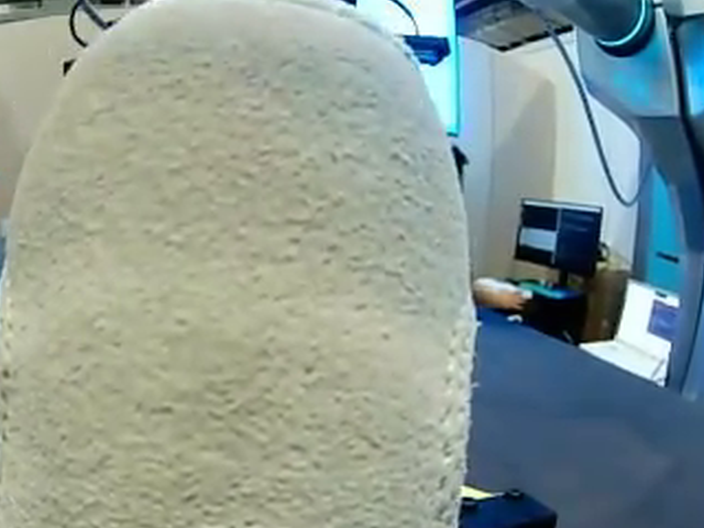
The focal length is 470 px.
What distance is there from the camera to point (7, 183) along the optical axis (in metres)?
1.957

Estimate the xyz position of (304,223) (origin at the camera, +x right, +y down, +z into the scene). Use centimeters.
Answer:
(-0.5, -0.5, 5.4)

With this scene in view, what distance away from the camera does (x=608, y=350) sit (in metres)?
1.520

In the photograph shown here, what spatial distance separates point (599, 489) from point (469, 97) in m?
2.566

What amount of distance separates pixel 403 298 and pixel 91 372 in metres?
0.037

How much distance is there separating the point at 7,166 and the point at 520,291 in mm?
2738

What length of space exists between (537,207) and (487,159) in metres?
0.396

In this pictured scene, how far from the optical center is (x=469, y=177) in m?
2.514

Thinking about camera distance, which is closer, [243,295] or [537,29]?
[243,295]

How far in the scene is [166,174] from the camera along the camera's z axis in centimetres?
5.0

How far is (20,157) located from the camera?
6.433 feet

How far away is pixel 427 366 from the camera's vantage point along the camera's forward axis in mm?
55

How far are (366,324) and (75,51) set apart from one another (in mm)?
2628

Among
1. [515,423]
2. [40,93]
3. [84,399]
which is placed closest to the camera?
[84,399]

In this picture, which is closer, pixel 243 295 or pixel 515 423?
pixel 243 295

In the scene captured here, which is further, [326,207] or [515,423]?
[515,423]

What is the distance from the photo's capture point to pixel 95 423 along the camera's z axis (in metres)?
0.043

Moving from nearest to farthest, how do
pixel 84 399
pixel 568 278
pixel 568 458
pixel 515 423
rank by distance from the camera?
pixel 84 399, pixel 568 458, pixel 515 423, pixel 568 278

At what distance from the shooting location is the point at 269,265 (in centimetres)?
5.2

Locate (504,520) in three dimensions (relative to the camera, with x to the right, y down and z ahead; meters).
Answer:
(0.031, 0.045, 0.073)

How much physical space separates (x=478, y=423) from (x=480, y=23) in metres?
5.052

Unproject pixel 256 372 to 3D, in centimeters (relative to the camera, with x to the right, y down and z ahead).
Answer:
(-1.0, 1.2, 4.9)

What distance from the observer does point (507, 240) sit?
276.1 cm
